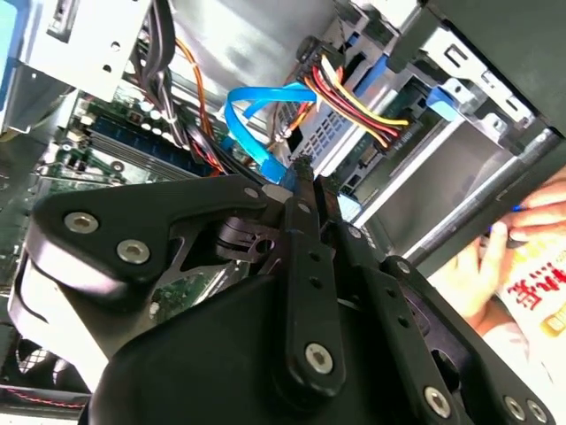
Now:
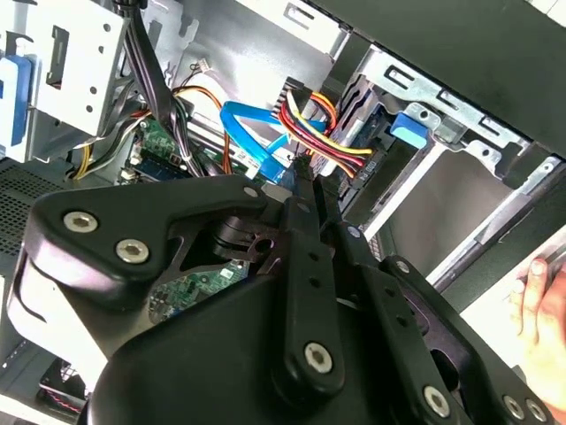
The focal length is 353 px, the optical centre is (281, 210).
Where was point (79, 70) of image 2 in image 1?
[98, 20]
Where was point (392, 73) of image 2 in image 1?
[451, 52]
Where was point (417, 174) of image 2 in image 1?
[436, 142]
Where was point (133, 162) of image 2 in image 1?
[84, 121]
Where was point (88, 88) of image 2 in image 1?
[109, 44]
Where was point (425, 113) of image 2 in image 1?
[459, 88]
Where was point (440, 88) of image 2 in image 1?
[486, 69]
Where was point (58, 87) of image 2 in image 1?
[65, 39]
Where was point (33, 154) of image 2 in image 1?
[9, 124]
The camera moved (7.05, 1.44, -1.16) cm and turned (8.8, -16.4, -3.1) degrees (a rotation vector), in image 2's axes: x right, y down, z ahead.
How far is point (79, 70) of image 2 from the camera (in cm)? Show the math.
Match in image 1: (98, 20)
Lens distortion: small
Corrected for the turn = (98, 20) rotated by (-8.8, 16.4, 3.1) degrees = (227, 93)
Shift in x = 227 - 79 = 148 px
Pixels from centre = 227 - 281 = -54 px
Depth = (focal length · move right - pixels from centre · move ahead) / shift = (353 · 7.05 - (-54) · (-1.16)) / 148 = (2488.65 - 62.64) / 148 = 2426.01 / 148 = 16.4 cm
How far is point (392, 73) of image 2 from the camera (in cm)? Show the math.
Match in image 1: (451, 52)
Lens distortion: small
Corrected for the turn = (451, 52) rotated by (-8.8, 16.4, 3.1) degrees = (593, 102)
Shift in x = 593 - 392 = 201 px
Pixels from centre = 593 - 281 = 312 px
Depth = (focal length · move right - pixels from centre · move ahead) / shift = (353 · 7.05 - 312 · (-1.16)) / 201 = (2488.65 - (-361.92)) / 201 = 2850.57 / 201 = 14.2 cm
